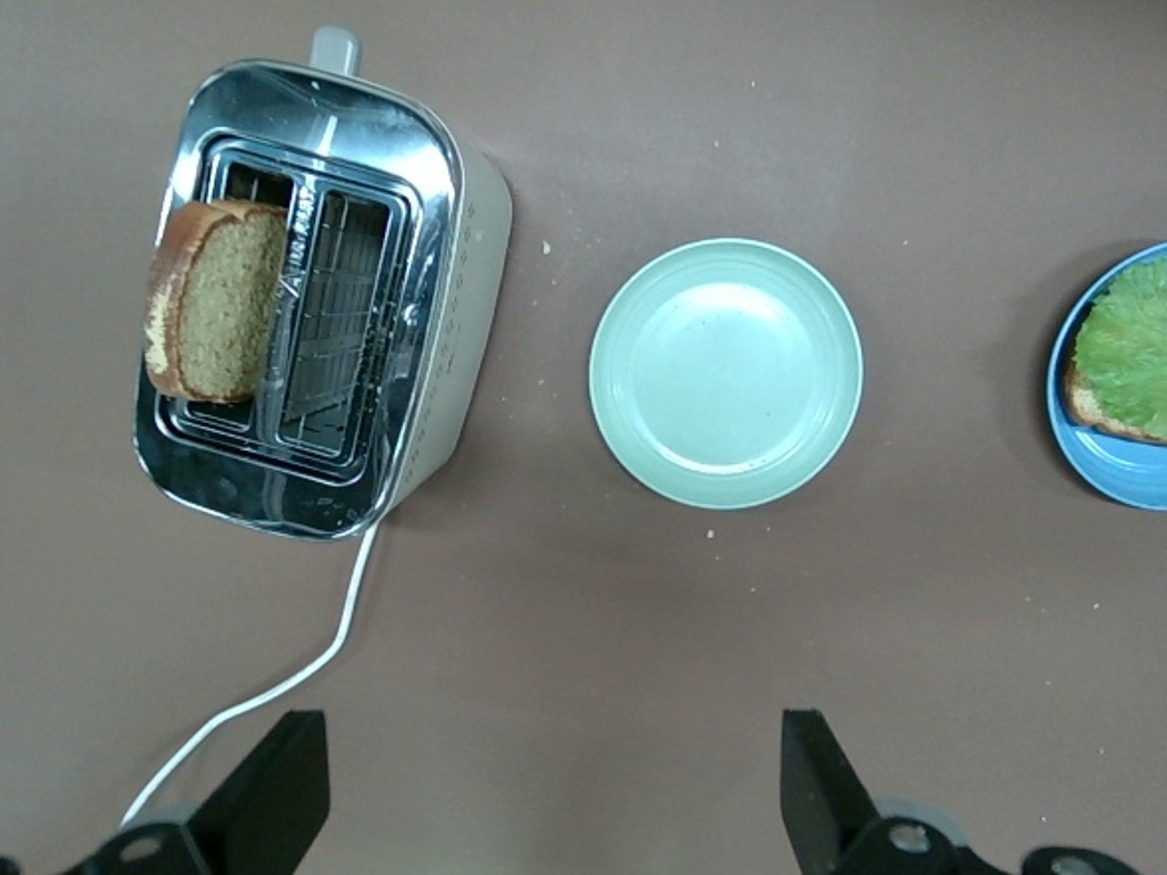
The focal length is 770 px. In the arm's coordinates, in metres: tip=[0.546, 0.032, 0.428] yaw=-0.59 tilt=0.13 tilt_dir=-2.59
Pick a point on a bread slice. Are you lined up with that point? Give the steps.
Bread slice: pixel (223, 249)
Going straight down, the gripper lands at: (623, 399)
Error right in the image ≈ -0.190 m
Error up in the image ≈ 0.110 m
Image right, in the arm's axes = (cos(yaw), sin(yaw)) = (cos(-0.59), sin(-0.59)) = (0.831, -0.556)
Image up, in the arm's axes = (-sin(yaw), cos(yaw)) = (0.556, 0.831)
Move = error right × image right + error up × image up = -0.190 × (0.831, -0.556) + 0.110 × (0.556, 0.831) = (-0.097, 0.197) m
Goal = tip + move = (0.546, 0.032) + (-0.097, 0.197) = (0.449, 0.229) m
Length of the move = √((-0.097)² + 0.197²) = 0.220 m
Lined up (within 0.02 m)? 0.220 ≥ 0.02, so no
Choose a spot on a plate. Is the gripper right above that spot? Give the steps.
Plate: pixel (725, 352)
Going straight down, the gripper lands at: (623, 399)
Error right in the image ≈ 0.076 m
Error up in the image ≈ 0.034 m
Image right, in the arm's axes = (cos(yaw), sin(yaw)) = (cos(-0.59), sin(-0.59)) = (0.831, -0.556)
Image up, in the arm's axes = (-sin(yaw), cos(yaw)) = (0.556, 0.831)
Move = error right × image right + error up × image up = 0.076 × (0.831, -0.556) + 0.034 × (0.556, 0.831) = (0.082, -0.014) m
Goal = tip + move = (0.546, 0.032) + (0.082, -0.014) = (0.628, 0.018) m
Length of the move = √(0.082² + (-0.014)²) = 0.083 m
Lined up (within 0.02 m)? 0.083 ≥ 0.02, so no
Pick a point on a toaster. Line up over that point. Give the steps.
Toaster: pixel (397, 213)
Going straight down, the gripper lands at: (623, 399)
Error right in the image ≈ -0.108 m
Error up in the image ≈ 0.126 m
Image right, in the arm's axes = (cos(yaw), sin(yaw)) = (cos(-0.59), sin(-0.59)) = (0.831, -0.556)
Image up, in the arm's axes = (-sin(yaw), cos(yaw)) = (0.556, 0.831)
Move = error right × image right + error up × image up = -0.108 × (0.831, -0.556) + 0.126 × (0.556, 0.831) = (-0.020, 0.165) m
Goal = tip + move = (0.546, 0.032) + (-0.020, 0.165) = (0.526, 0.197) m
Length of the move = √((-0.020)² + 0.165²) = 0.166 m
Already lined up (within 0.02 m)? 0.166 ≥ 0.02, so no
